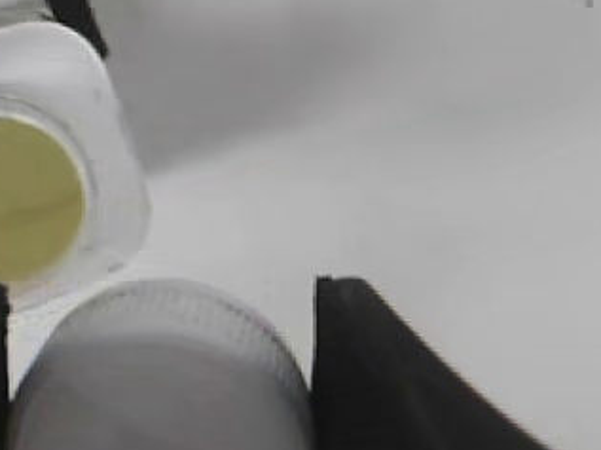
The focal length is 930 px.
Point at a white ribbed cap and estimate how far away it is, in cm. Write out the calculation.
Location: (158, 441)
Opposite edges: (8, 446), (313, 446)
Size in pixels = 313 − 8 = 305 px
True size ≈ 3.6 cm
Depth = focal length × true size ÷ size in pixels = 930 × 3.6 ÷ 305 = 11.0 cm
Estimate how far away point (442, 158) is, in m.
0.278
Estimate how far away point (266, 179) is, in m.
0.277
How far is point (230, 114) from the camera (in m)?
0.275
